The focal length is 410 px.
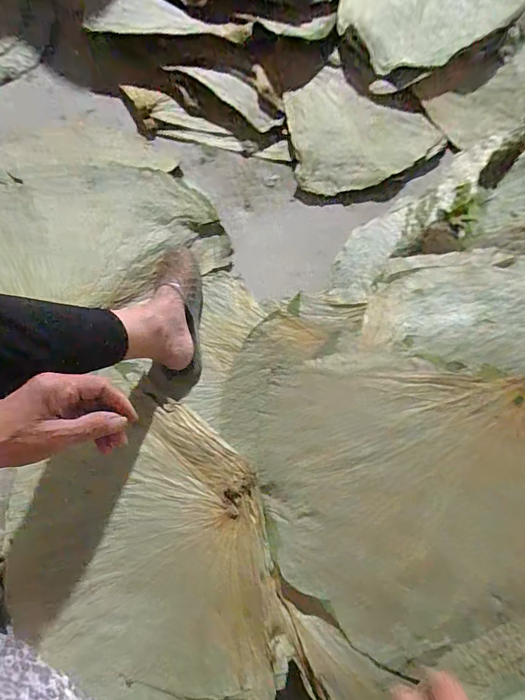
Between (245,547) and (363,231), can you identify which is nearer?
(245,547)

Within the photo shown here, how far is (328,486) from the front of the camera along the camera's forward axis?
0.501 m

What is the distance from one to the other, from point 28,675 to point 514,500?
1.639 ft

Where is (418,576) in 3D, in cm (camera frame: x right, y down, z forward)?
(17.6, 26.0, 44.3)

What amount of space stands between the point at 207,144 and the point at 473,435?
2.476 ft

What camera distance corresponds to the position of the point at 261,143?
0.937 meters

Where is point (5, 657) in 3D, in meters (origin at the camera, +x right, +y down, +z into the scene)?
(-0.210, 0.251, 0.285)

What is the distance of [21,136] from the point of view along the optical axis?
0.880 m

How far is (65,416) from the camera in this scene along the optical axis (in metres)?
0.309

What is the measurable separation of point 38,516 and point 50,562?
2.79 inches

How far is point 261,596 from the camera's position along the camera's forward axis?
1.585 feet

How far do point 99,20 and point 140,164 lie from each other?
295mm

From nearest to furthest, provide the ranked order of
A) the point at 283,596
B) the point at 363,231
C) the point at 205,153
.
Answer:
the point at 283,596
the point at 363,231
the point at 205,153

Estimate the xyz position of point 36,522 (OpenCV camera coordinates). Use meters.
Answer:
(-0.342, 0.264, 0.568)

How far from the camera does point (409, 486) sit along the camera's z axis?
18.83 inches

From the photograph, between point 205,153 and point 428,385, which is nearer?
point 428,385

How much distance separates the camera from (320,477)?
1.668ft

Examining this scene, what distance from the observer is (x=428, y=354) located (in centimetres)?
53.1

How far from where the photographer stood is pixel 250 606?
48.2cm

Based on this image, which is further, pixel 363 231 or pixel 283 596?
pixel 363 231

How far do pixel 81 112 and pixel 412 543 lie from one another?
100.6 centimetres

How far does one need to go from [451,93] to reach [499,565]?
3.091 feet

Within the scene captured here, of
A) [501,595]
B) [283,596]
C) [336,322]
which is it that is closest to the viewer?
[501,595]
